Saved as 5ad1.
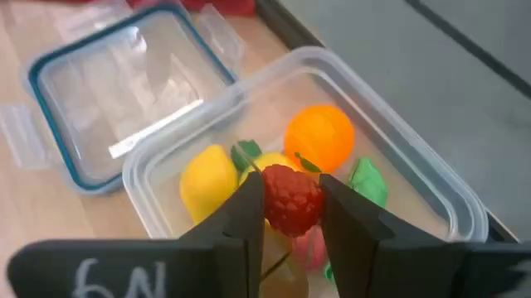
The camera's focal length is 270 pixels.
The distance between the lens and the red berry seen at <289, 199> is 9.3 centimetres.
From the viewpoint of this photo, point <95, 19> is 29.7 centimetres away.
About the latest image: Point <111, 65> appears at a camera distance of 27.5 centimetres.
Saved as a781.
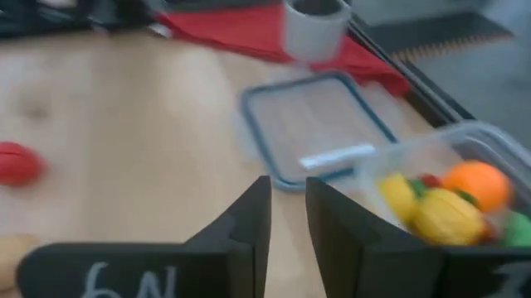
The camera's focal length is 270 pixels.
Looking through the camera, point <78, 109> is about 35.5 centimetres away.
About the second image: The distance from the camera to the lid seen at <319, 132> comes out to 34.5 centimetres.
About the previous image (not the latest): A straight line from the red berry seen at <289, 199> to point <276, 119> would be 17.0 centimetres long.
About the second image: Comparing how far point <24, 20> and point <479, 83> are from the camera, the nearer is point <24, 20>.
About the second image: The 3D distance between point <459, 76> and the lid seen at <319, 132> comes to 202.0 centimetres.
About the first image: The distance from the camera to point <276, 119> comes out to 25.7 centimetres.
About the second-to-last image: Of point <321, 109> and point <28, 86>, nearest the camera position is point <321, 109>.
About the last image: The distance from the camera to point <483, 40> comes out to 215.1 centimetres.
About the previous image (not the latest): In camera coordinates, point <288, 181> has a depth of 9.7 centimetres.
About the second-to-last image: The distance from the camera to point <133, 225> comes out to 22.0 centimetres.
